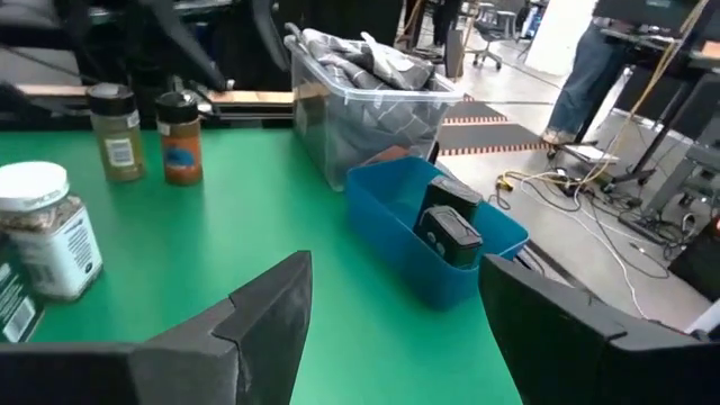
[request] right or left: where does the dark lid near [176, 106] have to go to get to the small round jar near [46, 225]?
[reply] left
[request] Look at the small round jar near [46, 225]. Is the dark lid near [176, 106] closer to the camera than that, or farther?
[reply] farther
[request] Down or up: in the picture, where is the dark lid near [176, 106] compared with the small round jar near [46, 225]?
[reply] up
